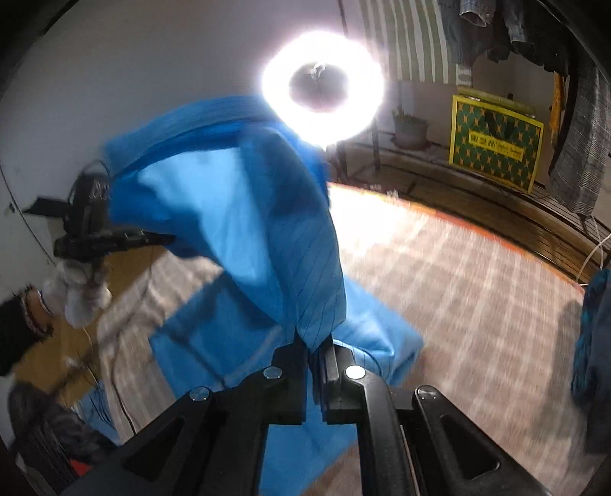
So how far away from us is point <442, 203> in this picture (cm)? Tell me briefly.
Along the camera's viewing axis, point <442, 203> is 85.1 centimetres out.
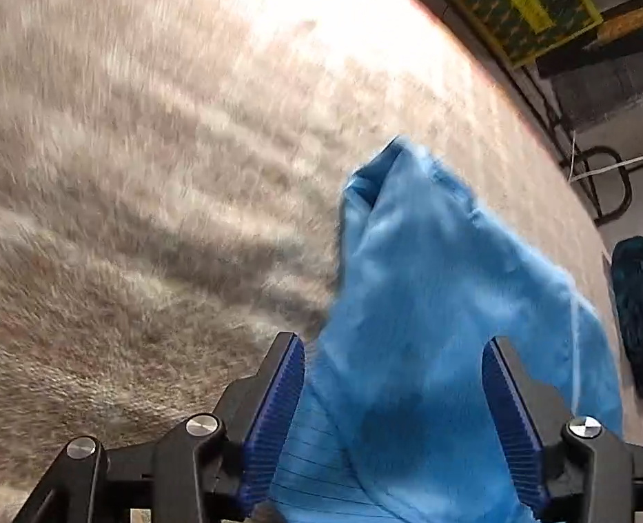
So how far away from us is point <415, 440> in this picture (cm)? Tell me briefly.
Along the camera's viewing axis, point <415, 440> is 15.6 centimetres out.
